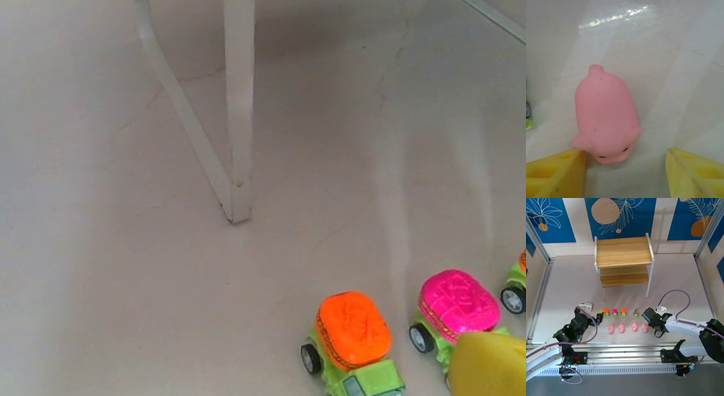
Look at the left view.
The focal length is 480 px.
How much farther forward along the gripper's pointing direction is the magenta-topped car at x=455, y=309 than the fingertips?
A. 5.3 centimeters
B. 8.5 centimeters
B.
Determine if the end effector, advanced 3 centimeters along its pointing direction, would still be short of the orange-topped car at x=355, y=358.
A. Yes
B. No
A.
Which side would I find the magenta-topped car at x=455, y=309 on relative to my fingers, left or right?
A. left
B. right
B.
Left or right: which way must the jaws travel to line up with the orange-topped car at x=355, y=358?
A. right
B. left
A.
